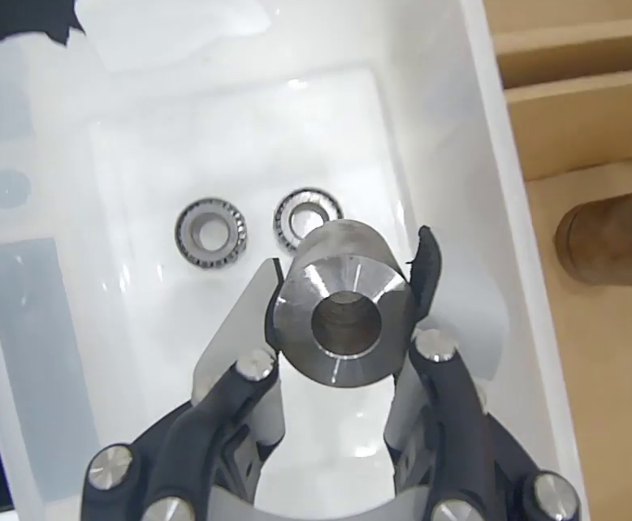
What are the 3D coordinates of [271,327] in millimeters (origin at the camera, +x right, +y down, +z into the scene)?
(-12, 18, 101)

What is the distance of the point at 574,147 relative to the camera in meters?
0.20

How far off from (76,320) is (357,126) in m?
0.20

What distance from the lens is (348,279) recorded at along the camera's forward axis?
0.10 metres

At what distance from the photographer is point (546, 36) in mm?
158

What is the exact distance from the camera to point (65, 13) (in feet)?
0.47

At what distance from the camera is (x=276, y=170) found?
0.22 metres

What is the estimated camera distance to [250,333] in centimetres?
9.7

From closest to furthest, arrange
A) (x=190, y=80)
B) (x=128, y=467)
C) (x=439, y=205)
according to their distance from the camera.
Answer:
(x=128, y=467)
(x=439, y=205)
(x=190, y=80)

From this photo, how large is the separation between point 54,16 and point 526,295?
20.3 centimetres

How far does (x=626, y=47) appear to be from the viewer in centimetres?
16.9

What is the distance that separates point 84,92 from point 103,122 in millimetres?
21

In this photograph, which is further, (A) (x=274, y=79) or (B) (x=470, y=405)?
(A) (x=274, y=79)

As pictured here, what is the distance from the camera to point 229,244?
20.8 cm

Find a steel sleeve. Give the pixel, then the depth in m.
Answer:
(345, 326), 0.106 m

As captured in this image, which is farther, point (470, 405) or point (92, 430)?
point (92, 430)

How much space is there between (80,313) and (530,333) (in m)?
0.23

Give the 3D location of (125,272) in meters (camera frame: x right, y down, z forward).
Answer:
(-0.109, 0.007, 0.221)
